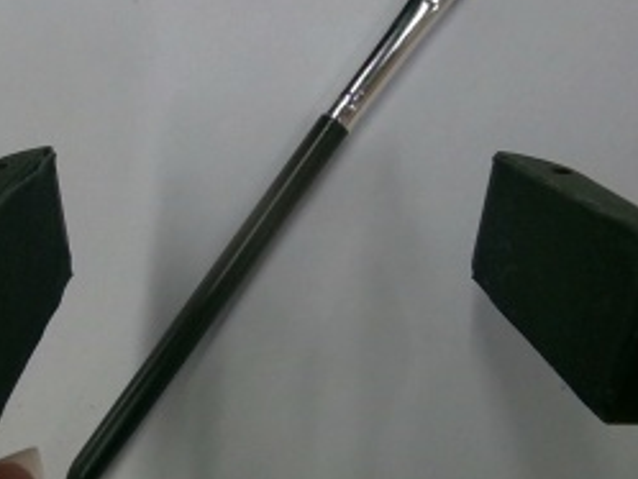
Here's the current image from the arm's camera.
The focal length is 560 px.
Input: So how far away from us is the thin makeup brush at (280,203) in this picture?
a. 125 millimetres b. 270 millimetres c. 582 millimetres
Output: a.
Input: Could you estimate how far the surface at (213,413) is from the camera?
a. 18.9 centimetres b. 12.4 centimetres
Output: b.
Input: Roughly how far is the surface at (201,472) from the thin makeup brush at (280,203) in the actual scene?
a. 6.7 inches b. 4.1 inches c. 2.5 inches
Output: c.
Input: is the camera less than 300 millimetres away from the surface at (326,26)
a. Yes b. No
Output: a.
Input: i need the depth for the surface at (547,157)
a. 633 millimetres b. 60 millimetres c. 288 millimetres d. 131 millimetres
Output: d.
